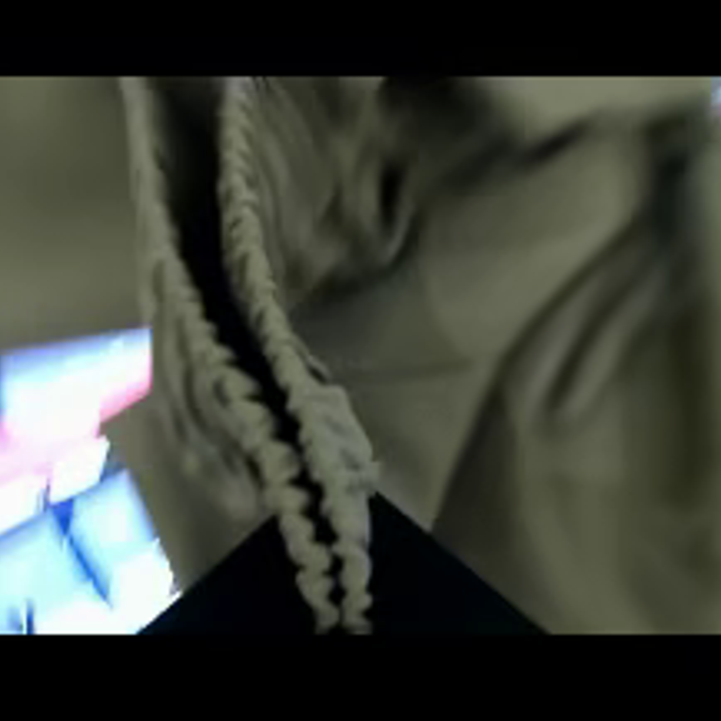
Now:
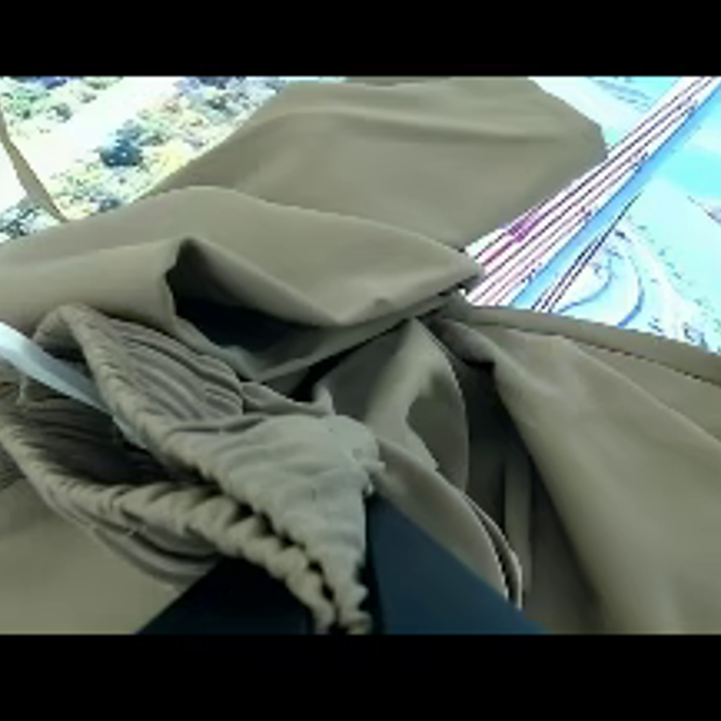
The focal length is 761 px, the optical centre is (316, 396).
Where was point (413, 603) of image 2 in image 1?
on the gripper
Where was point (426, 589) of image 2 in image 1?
on the gripper
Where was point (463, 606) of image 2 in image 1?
on the gripper
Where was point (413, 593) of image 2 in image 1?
on the gripper
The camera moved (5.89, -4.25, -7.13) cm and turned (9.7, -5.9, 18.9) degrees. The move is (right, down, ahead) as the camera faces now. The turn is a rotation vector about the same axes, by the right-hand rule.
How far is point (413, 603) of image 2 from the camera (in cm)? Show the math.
Match in image 1: it moves with the camera, so can't triangulate
Depth by eye ~ 11.0 cm
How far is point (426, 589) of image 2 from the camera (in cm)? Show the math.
Match in image 1: it moves with the camera, so can't triangulate
Depth by eye ~ 11.3 cm
